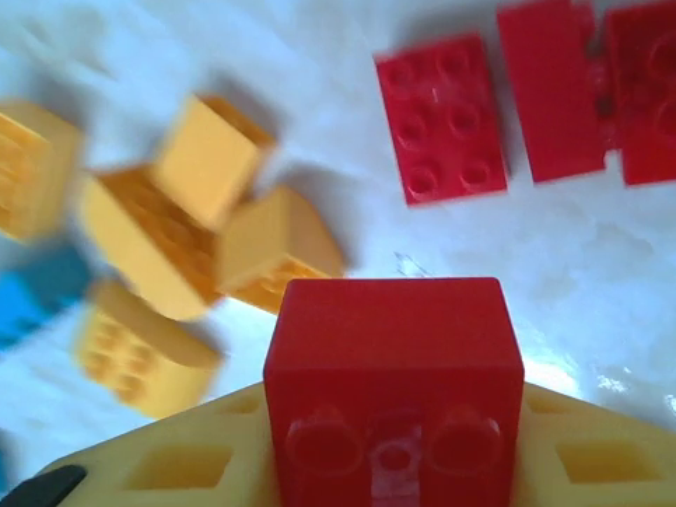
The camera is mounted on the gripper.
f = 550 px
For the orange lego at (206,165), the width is thirty-three millimetres.
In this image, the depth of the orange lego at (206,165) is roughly one hundred ninety-three millimetres.
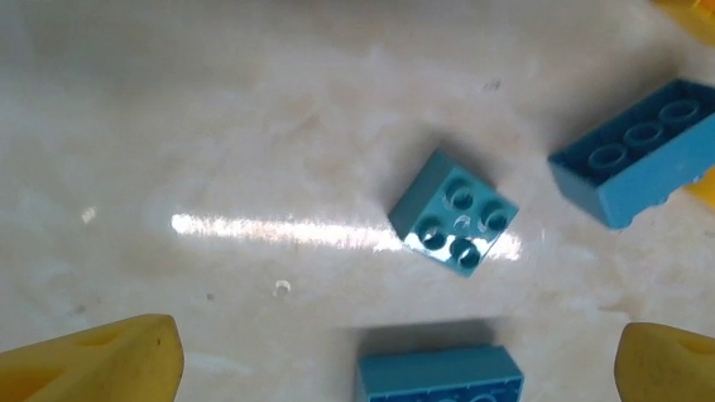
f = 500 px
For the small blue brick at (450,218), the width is thirty-five millimetres.
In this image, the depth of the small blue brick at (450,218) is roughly one hundred sixty-nine millimetres.
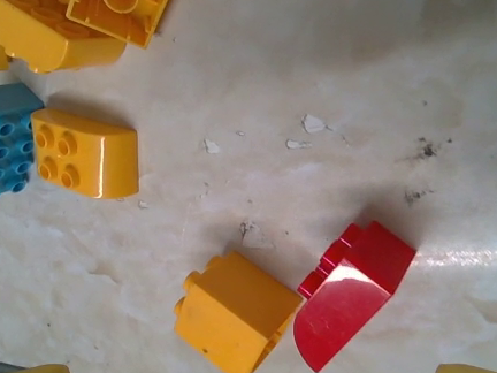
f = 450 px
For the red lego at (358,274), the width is twenty-four millimetres.
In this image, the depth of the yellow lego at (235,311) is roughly one hundred seventy-six millimetres.
